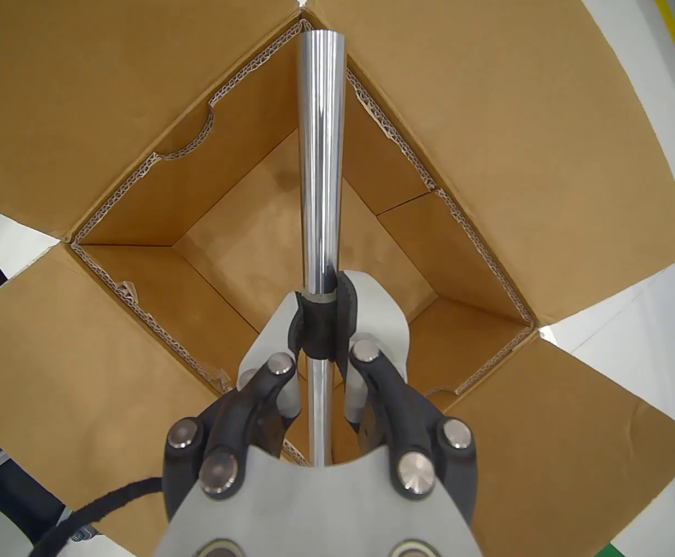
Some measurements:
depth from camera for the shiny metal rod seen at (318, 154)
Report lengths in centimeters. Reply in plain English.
Looking through the camera, the shiny metal rod seen at (318, 154) is about 9.9 centimeters away.
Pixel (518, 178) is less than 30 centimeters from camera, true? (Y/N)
Y
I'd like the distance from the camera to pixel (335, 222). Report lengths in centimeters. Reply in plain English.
From the lens, pixel (335, 222) is about 11.0 centimeters away.
